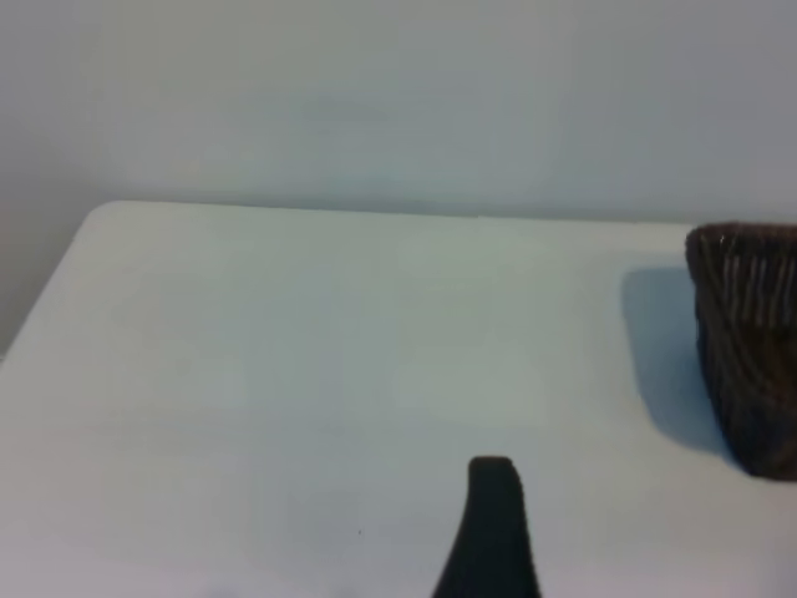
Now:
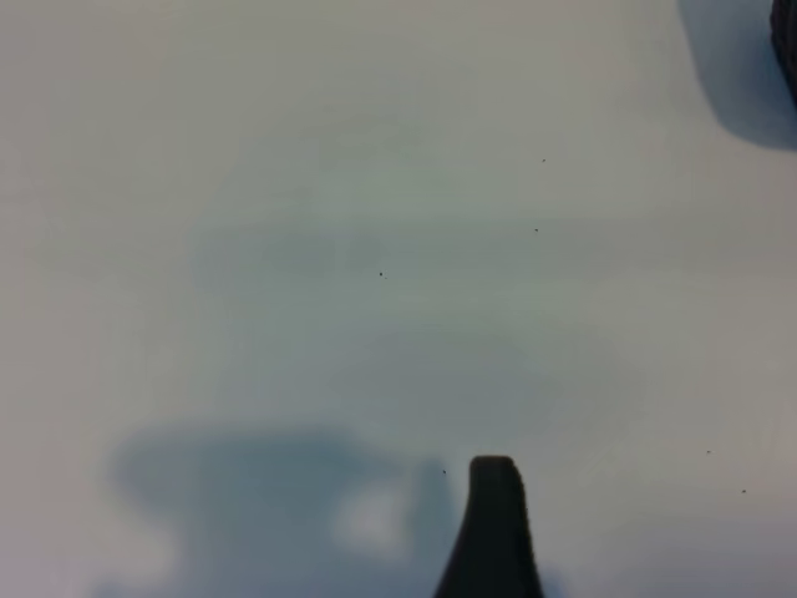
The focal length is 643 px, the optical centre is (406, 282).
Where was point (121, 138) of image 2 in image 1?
[156, 361]
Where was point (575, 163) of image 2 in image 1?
[516, 422]
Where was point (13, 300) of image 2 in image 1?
[43, 495]
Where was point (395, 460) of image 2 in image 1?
out of view
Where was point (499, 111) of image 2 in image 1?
[460, 370]
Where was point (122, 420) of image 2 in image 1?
out of view
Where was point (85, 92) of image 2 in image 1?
[133, 319]
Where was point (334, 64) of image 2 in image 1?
[334, 315]
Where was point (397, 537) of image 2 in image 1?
out of view
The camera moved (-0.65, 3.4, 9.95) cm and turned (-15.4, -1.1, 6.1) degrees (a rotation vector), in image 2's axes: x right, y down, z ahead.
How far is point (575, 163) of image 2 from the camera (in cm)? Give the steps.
Same point in image 1: (516, 422)
Lens distortion: small
Corrected for the turn = (516, 422) rotated by (15.4, 1.1, -6.1) degrees = (531, 235)
Disparity in y = 235 − 163 = 72 px
Pixels from centre = 235 − 282 = -47 px
Depth = (focal length × move down − pixels from centre × move ahead) / disparity = (643 × 3.4 − (-47) × 9.95) / 72 = (2186.2 − (-467.65)) / 72 = 2653.85 / 72 = 36.9 cm
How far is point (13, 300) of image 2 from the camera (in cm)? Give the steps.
Same point in image 1: (43, 495)
Lens distortion: small
Corrected for the turn = (43, 495) rotated by (15.4, 1.1, -6.1) degrees = (93, 348)
Disparity in x = 93 − 13 = 80 px
Pixels from centre = 93 − 406 = -313 px
Depth = (focal length × move right − pixels from centre × move ahead) / disparity = (643 × (-0.65) − (-313) × 9.95) / 80 = (-417.95 − (-3114.35)) / 80 = 2696.4 / 80 = 33.7 cm
